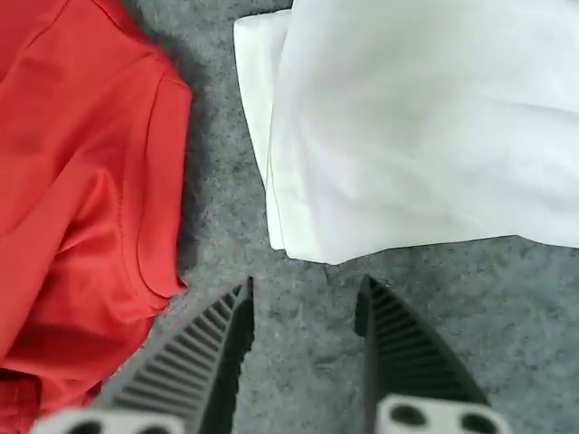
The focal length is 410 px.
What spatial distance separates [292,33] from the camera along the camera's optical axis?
168 millimetres

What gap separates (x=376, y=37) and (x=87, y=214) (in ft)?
0.438

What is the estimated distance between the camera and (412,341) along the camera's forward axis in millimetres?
96

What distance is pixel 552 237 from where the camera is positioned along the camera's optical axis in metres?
0.193

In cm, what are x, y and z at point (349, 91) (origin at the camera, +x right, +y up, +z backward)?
(2.9, 5.1, -17.2)

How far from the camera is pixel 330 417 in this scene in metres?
0.246

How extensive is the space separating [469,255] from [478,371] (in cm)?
7.6

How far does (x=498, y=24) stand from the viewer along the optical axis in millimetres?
168

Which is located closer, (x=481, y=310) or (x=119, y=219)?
(x=119, y=219)

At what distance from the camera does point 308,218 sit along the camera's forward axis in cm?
18.9

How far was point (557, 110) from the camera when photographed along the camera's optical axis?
176mm

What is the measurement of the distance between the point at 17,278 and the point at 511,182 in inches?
8.21

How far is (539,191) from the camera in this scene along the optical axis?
0.184 metres

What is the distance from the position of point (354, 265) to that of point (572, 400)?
0.171 metres

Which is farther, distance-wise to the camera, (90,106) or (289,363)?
(289,363)

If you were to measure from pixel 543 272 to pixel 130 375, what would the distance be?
21.1 centimetres

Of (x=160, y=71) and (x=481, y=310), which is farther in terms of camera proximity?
(x=481, y=310)

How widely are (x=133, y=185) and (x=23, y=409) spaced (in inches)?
4.46

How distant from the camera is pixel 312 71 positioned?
17.1cm

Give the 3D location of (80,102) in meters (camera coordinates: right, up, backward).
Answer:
(-0.080, 0.044, -0.164)

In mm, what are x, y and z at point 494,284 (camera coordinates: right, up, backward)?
(112, -37, -217)
